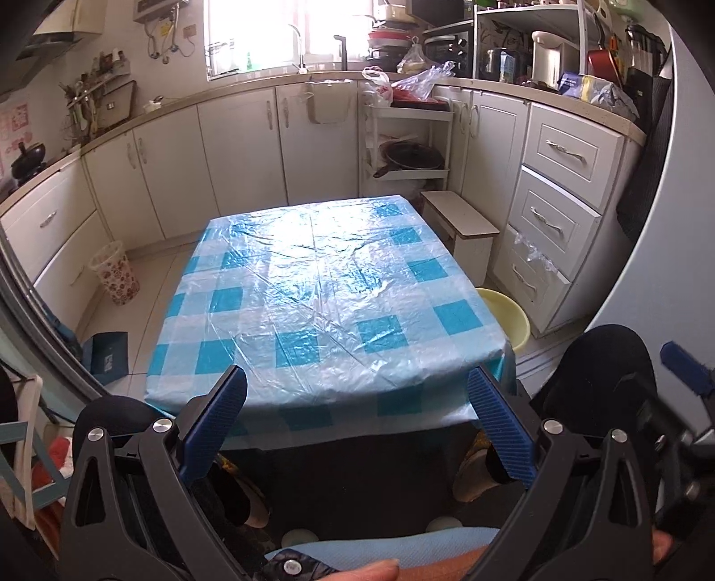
Estimate the true distance between the yellow bin at 507,315 and the table at 328,291. -> The yellow bin at 507,315 and the table at 328,291 sit about 48.8cm from each other.
Looking at this photo, what's the depth of the table at 328,291? -> From the viewpoint of this photo, the table at 328,291 is 41.3cm away.
Find the distance between the surface at 354,468 and the camera. -> The picture puts the surface at 354,468 at a depth of 57.2cm.
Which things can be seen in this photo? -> There is a covered table, white cabinets, drawers, a stool, a patterned waste bin, a yellow tub, a shelf rack, plastic bags and two gripper devices.
If you measured from the camera, would the small white stool at 460,223 or the yellow bin at 507,315 be closer? -> In this photo, of the small white stool at 460,223 and the yellow bin at 507,315, the one closer to the camera is the yellow bin.
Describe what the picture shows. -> A wide-angle view of a kitchen shows a table with a shiny checked cover in front of white cabinets, with a pair of dark grippers with blue pads in the foreground.
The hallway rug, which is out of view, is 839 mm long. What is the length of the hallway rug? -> 839 mm
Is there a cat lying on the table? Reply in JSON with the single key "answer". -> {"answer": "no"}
